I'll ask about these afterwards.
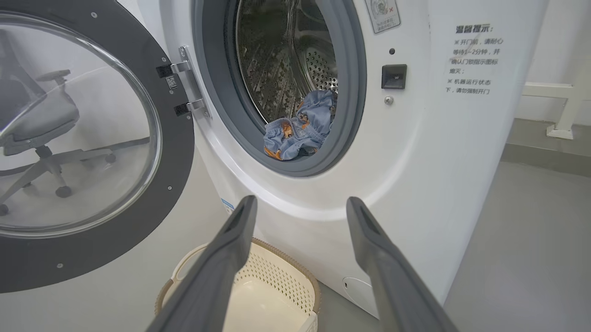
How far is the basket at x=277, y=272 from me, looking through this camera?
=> 17.6 inches
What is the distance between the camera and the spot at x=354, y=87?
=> 9.1 inches
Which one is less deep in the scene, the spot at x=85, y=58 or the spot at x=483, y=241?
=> the spot at x=85, y=58
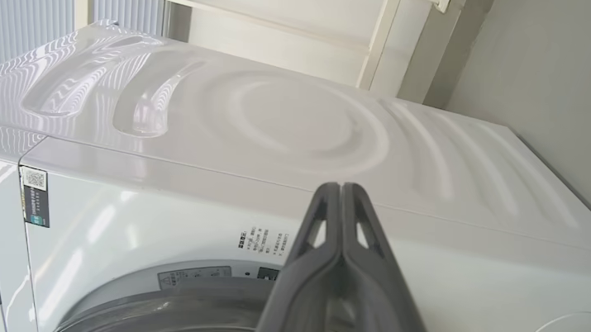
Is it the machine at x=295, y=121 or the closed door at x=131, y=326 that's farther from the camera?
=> the machine
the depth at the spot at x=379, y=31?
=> 39.6 inches
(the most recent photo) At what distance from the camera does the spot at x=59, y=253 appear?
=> 16.6 inches
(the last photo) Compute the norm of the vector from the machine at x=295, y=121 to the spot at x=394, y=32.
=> 26.4 inches
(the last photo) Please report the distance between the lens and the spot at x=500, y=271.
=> 15.6 inches
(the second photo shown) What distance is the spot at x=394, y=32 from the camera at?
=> 41.5 inches
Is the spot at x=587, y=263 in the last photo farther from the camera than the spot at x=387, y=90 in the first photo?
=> yes
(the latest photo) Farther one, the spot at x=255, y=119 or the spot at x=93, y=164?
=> the spot at x=255, y=119
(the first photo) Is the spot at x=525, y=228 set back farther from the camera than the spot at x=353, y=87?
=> yes
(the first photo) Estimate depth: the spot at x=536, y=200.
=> 22.0 inches
